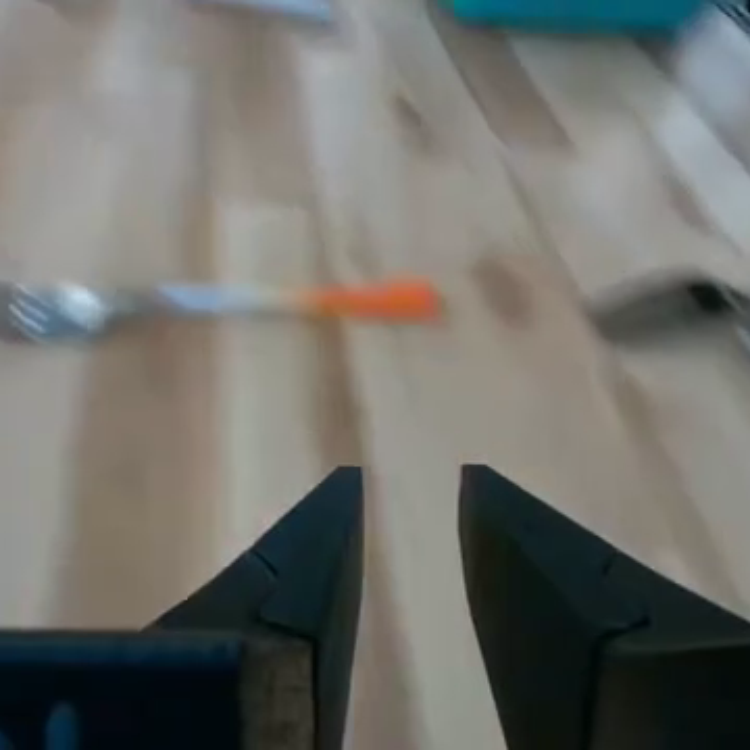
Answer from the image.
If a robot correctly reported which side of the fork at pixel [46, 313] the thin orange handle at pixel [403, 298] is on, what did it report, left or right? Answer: right
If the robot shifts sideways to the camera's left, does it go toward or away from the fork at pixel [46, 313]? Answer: toward
